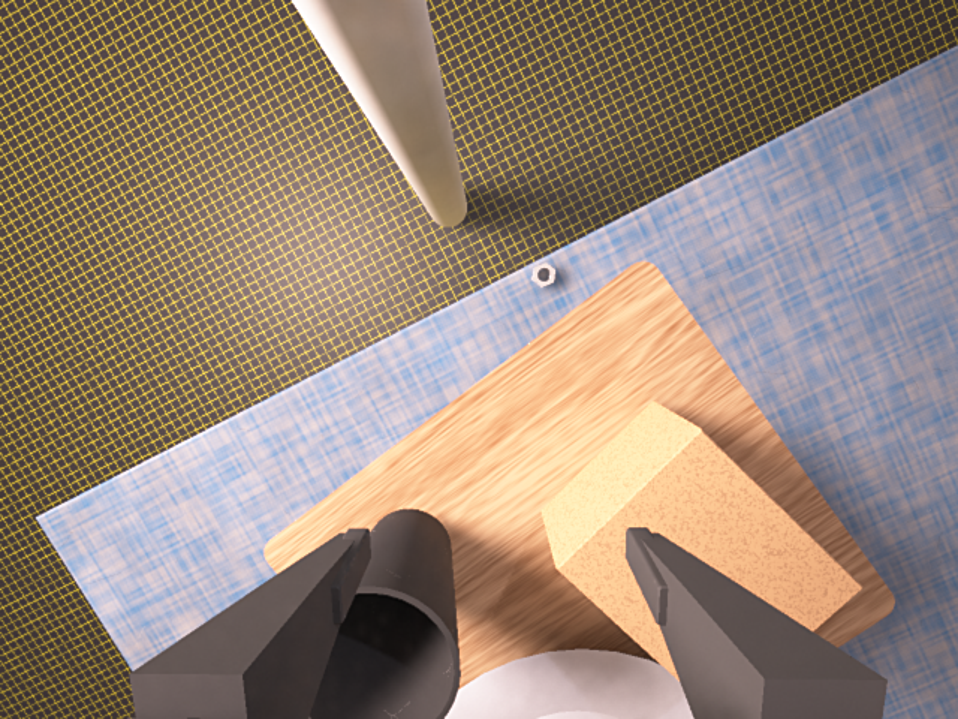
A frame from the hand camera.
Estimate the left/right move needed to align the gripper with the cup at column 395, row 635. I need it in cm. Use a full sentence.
Lining my fingers up with the cup at column 395, row 635 takes a sideways move of 5.7 centimetres left.
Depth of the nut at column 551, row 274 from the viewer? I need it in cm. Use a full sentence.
Measured from the camera, the nut at column 551, row 274 is 29.2 centimetres away.
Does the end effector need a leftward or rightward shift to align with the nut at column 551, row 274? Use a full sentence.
In this image, the nut at column 551, row 274 sits on the gripper's right.
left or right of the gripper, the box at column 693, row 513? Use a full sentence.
From the hand's current position, the box at column 693, row 513 is to the right.
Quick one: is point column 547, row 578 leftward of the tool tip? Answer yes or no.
No.
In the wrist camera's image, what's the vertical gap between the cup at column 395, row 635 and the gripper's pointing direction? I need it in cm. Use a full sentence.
From the hand camera's perspective, the cup at column 395, row 635 is offset from the gripper centerline by 12.7 centimetres down.
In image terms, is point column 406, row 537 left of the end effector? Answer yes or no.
Yes.
